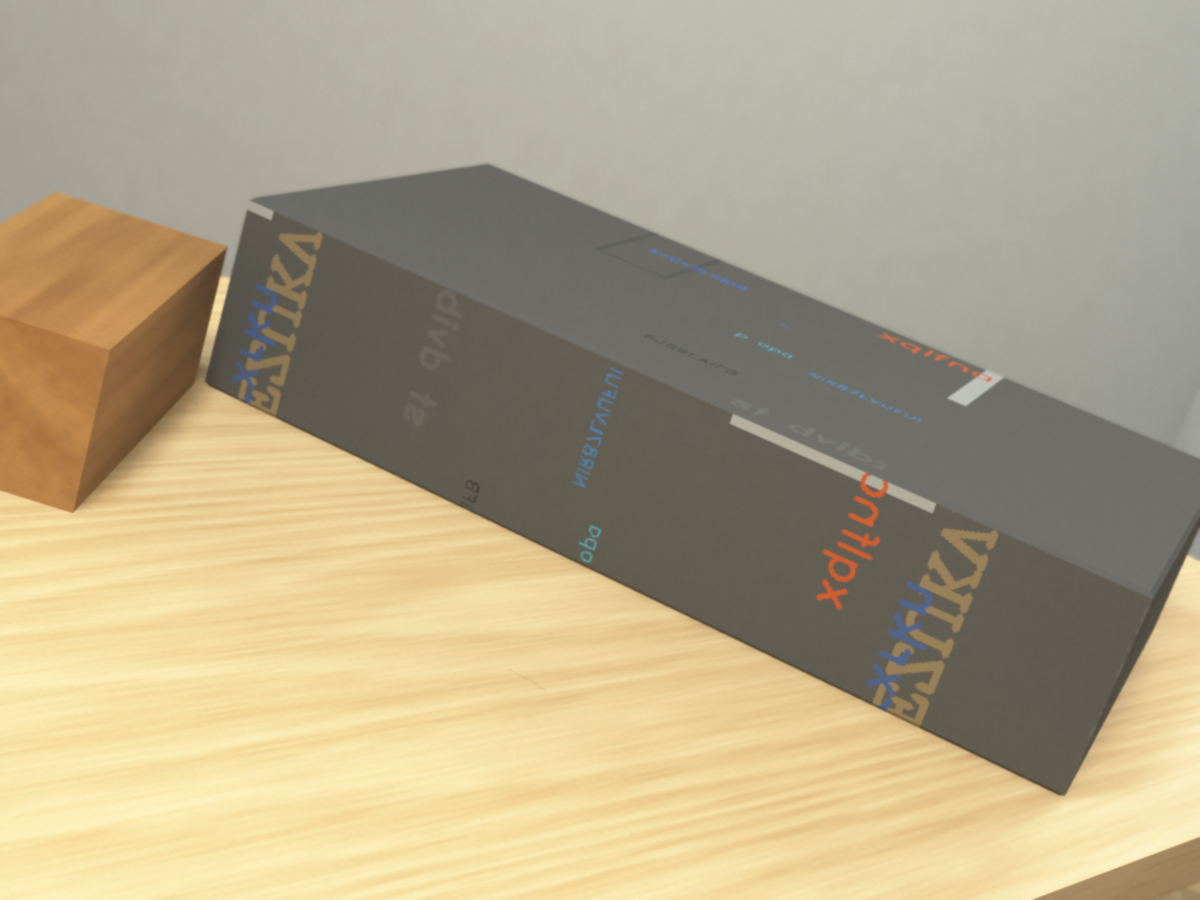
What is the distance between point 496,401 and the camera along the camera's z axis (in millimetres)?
318

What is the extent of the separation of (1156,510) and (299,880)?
16.8cm

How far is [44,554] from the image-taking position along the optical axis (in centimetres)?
26.7

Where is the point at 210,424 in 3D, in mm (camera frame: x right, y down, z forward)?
(-66, -4, 327)

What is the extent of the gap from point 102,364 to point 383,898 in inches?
3.78

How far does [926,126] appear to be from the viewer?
13.680 ft

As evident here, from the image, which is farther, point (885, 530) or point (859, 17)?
point (859, 17)

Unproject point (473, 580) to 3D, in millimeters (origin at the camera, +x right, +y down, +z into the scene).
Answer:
(-20, 20, 301)

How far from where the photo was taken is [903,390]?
34.1 cm

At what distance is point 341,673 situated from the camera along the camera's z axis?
261mm

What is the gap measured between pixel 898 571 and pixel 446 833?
94 millimetres

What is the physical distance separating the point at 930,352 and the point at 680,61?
11.749 feet

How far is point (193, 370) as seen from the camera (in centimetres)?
33.7

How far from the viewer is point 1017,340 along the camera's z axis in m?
4.533

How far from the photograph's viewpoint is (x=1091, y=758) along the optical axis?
12.18 inches

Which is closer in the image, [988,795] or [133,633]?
[133,633]

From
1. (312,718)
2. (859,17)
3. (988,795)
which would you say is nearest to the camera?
(312,718)

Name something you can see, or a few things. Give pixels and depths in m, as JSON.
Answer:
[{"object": "block", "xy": [93, 340], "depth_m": 0.273}]
